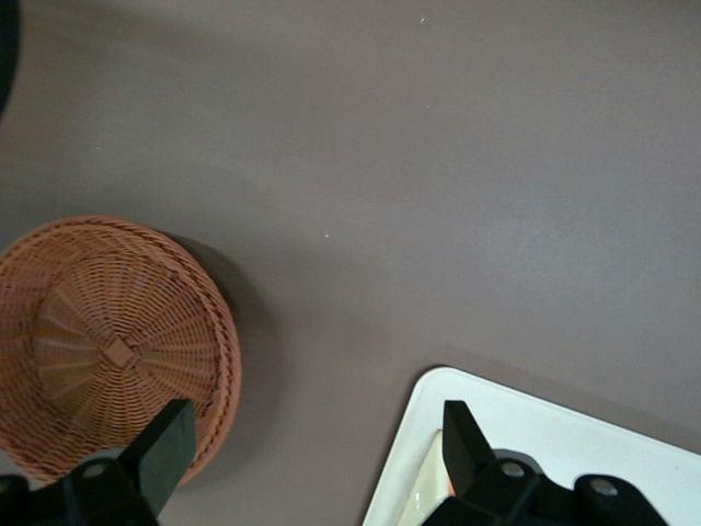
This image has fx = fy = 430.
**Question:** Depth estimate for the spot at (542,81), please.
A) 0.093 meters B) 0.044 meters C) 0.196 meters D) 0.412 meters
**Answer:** D

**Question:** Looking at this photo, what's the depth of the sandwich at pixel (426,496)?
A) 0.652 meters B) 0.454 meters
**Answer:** B

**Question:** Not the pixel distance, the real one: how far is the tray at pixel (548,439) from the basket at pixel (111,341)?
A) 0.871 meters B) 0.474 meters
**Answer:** B

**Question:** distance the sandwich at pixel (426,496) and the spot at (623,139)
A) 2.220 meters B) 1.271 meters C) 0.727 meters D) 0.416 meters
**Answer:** D

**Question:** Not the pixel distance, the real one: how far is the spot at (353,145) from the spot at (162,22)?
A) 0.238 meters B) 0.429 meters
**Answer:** A

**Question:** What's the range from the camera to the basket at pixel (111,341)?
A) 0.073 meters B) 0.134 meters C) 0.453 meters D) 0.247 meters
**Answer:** C

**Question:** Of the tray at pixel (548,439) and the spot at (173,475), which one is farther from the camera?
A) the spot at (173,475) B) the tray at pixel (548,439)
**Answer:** B

